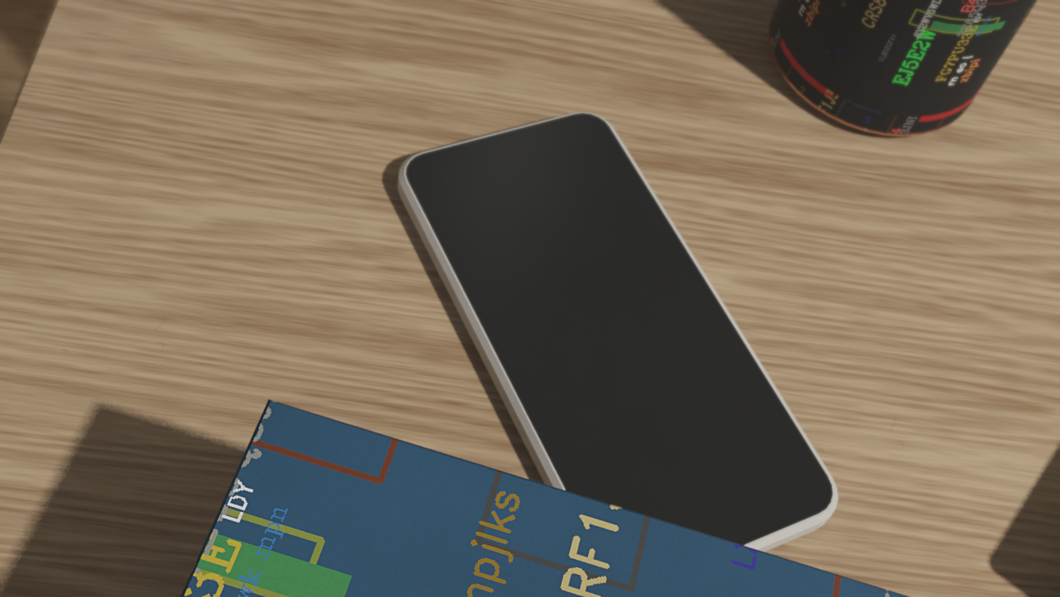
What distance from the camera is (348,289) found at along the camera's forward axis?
1.159 feet

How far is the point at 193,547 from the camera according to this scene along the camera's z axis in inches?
12.03

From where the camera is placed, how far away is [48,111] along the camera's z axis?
37.2 cm

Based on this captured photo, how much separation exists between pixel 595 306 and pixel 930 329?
0.105 meters

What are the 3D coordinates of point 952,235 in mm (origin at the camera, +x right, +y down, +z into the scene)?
(134, -20, 399)

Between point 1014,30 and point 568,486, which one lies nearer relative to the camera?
point 568,486

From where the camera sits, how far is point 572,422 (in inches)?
13.03

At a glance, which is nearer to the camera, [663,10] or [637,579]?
[637,579]

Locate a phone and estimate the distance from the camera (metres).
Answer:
[611, 334], 0.348 metres

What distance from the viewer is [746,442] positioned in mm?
336

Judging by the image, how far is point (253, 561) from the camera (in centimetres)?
24.3

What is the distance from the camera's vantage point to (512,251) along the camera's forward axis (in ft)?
1.178

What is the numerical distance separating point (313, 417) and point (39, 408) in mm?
98

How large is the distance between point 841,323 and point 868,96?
0.258 feet

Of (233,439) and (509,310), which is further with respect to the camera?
(509,310)

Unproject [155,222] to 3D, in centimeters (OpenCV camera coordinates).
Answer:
(-10.6, -2.2, 35.6)

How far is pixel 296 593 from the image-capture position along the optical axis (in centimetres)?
24.1

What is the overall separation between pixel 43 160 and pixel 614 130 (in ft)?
0.557
